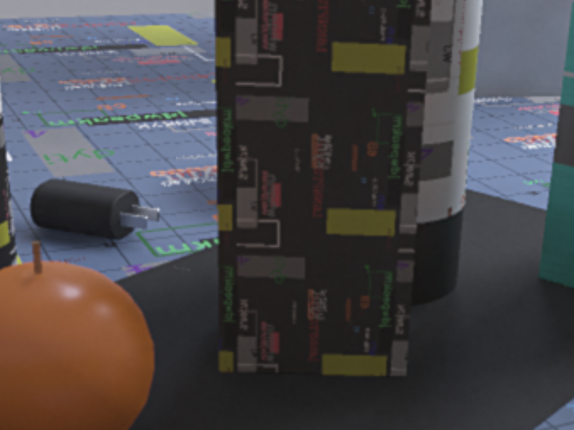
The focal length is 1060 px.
### Is the charger @ (88,209) nearer to the point the photo was taken from than the spot at pixel (9,339)? Write 1 for yes and 0 for no.
0

### Estimate depth: the spot at pixel (288,60). Report lengths in millimeters.
372

### Need the farther of the spot at pixel (100,398) and the spot at pixel (173,51) from the camera.
spot at pixel (173,51)

### Estimate the depth separation of the spot at pixel (39,200) relative to the spot at pixel (297,388). Report lengths in millimeters.
148

### Along the viewing direction, how far away is the spot at pixel (546,231)? Report lengths in millimeters.
500

### How far apart, point to point, are the spot at pixel (173,51) and the charger @ (88,209)? Report lengths in millimeters.
494

